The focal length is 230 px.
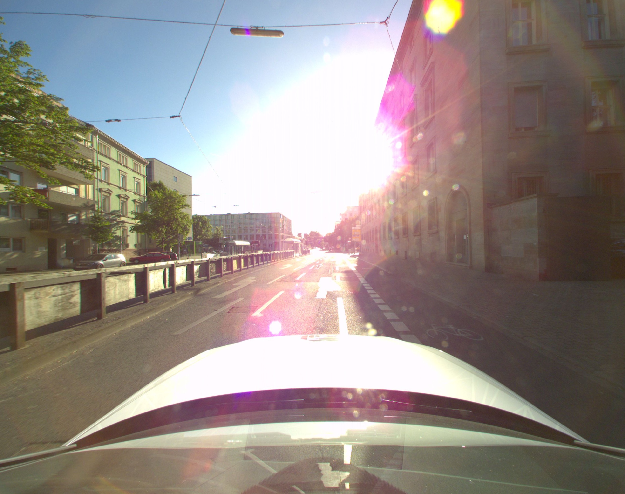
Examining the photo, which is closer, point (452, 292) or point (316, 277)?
point (452, 292)

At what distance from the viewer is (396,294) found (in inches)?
297

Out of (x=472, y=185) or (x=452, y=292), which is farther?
(x=472, y=185)

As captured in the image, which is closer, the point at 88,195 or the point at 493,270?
the point at 493,270

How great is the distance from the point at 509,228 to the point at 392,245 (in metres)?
19.3

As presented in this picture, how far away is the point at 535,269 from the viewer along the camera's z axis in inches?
343

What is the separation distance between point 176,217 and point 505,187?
118 ft

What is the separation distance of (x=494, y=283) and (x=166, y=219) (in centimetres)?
3918

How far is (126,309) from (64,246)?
2794cm

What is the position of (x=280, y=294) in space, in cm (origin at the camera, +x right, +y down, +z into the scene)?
(-121, 159, 775)

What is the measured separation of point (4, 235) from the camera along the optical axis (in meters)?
18.6

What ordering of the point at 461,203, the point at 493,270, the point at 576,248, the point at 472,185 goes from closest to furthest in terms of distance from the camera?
the point at 576,248 < the point at 493,270 < the point at 472,185 < the point at 461,203

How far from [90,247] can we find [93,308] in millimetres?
31193

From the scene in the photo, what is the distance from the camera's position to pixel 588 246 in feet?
27.3

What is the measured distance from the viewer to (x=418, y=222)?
20.5m

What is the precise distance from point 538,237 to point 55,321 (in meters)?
13.4

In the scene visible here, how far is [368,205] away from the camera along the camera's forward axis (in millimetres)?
49510

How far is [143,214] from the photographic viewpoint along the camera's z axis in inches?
1367

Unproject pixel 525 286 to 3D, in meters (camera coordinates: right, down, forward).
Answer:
(6.92, 1.34, 7.77)

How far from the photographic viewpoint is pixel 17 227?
19.5 metres

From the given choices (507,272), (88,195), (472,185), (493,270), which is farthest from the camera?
(88,195)

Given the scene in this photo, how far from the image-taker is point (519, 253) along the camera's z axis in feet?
31.0

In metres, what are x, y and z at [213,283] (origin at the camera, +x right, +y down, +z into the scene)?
(-4.31, 1.57, 9.73)
